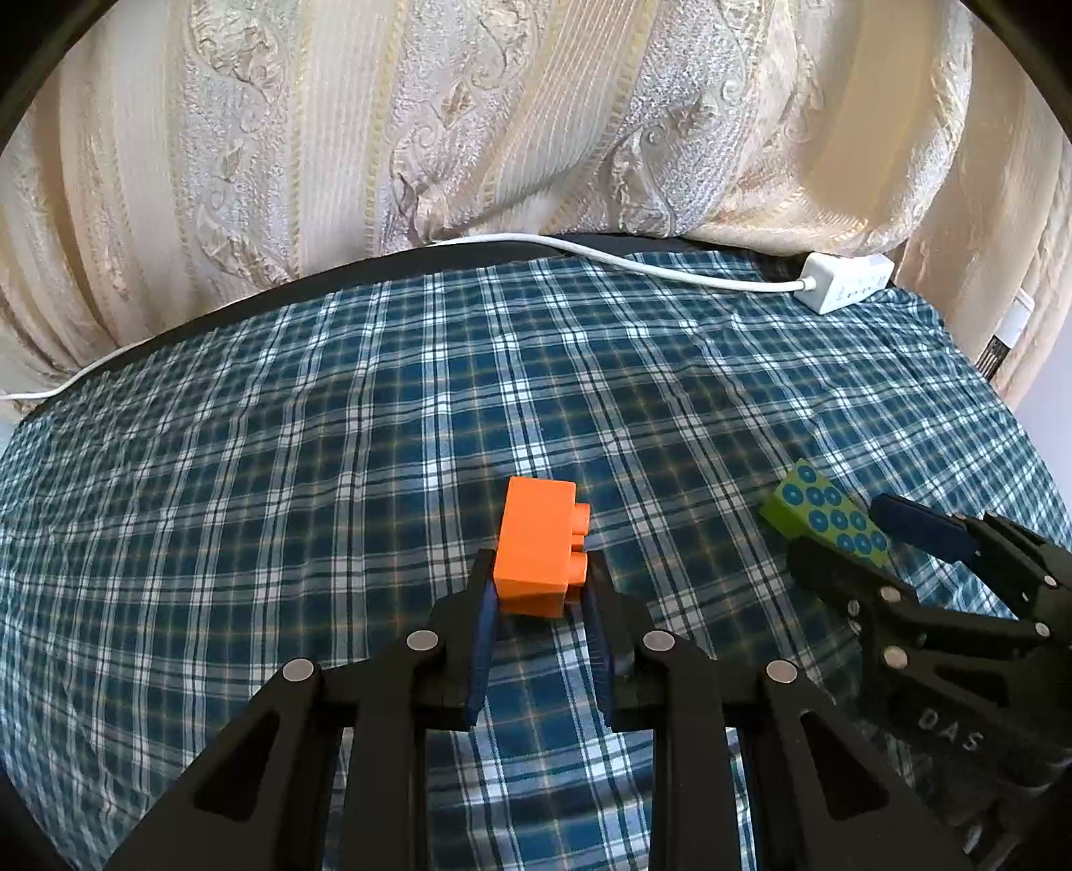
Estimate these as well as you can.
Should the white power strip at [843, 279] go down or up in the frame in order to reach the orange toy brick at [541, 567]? down
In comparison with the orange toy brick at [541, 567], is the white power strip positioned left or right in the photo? right
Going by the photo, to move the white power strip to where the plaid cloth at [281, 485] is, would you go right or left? left
